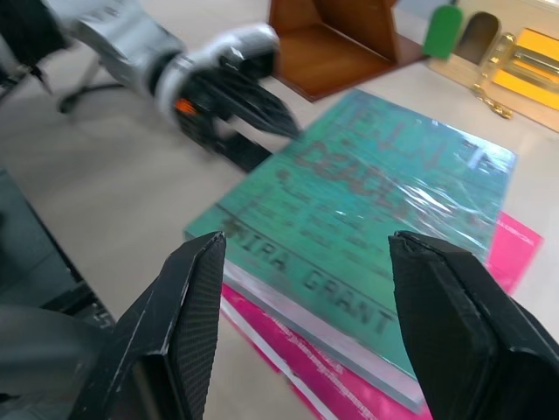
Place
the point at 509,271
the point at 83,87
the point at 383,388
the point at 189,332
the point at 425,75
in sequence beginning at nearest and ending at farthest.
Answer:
the point at 189,332
the point at 383,388
the point at 509,271
the point at 83,87
the point at 425,75

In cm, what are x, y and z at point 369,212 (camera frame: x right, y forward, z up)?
(6.3, 23.1, -0.2)

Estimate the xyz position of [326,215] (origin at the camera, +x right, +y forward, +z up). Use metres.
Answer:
(0.033, 0.227, -0.004)

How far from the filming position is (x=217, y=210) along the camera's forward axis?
0.23 metres

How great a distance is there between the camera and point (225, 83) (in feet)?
0.86

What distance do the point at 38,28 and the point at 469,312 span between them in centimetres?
32.0

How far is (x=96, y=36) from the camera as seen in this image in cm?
26.4

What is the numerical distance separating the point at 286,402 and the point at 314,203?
0.12m

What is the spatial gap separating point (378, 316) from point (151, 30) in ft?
0.90

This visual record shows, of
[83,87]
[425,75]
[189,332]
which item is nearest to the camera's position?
[189,332]

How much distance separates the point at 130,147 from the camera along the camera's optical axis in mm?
298

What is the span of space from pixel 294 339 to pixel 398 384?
0.06 meters

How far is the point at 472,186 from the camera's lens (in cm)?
25.7

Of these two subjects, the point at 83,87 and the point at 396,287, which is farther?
the point at 83,87

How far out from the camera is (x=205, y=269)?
8.0cm

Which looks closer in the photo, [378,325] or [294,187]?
[378,325]

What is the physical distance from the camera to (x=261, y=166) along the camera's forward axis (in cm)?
25.5

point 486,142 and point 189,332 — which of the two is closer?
point 189,332

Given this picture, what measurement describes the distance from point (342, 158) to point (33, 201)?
0.781 ft

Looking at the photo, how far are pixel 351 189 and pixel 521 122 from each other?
1.054 feet

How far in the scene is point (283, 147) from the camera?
0.27 metres

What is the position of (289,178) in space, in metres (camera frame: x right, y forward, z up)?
(0.010, 0.248, 0.022)

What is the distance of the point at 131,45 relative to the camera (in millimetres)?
270
